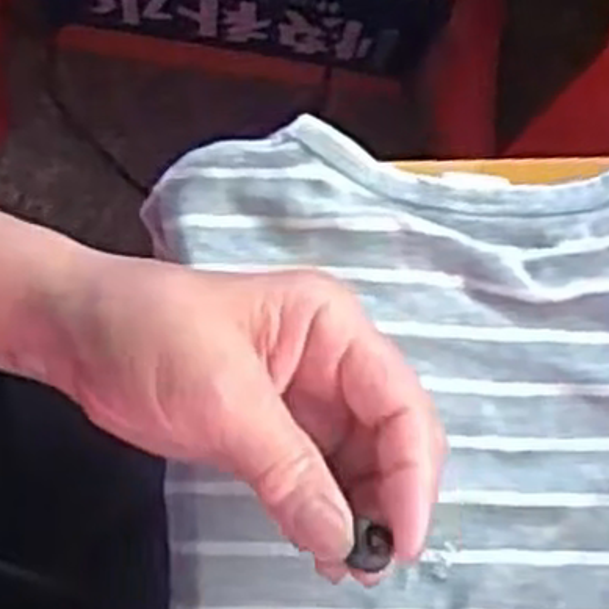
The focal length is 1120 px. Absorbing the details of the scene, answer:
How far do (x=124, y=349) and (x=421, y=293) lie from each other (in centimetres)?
13.3

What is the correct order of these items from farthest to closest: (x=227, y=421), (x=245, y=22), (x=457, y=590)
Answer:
(x=245, y=22) → (x=457, y=590) → (x=227, y=421)

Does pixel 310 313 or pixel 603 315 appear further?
pixel 603 315

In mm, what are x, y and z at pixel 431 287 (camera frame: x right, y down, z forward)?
(46, -7, 426)

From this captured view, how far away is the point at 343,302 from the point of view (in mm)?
350

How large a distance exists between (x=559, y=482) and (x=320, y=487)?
0.115 metres

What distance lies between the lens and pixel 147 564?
1.639ft

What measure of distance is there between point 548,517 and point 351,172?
0.139 metres

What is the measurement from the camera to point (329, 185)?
426 mm

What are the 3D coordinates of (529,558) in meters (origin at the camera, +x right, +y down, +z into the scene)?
(0.075, 0.085, 0.413)

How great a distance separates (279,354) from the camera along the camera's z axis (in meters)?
0.349

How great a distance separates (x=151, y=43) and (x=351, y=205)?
1.902ft

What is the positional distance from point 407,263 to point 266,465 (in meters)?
0.122

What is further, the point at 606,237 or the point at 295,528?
the point at 606,237

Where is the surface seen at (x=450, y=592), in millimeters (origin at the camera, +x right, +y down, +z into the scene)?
(48, 96, 407)

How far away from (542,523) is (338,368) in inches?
4.41

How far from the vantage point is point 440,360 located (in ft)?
1.386

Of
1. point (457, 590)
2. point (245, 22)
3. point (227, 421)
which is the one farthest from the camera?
point (245, 22)

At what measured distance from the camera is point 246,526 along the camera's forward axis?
408 millimetres

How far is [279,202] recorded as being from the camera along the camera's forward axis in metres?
0.423

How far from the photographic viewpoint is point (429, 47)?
2.824ft

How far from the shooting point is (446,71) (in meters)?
0.871

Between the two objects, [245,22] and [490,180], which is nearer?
[490,180]
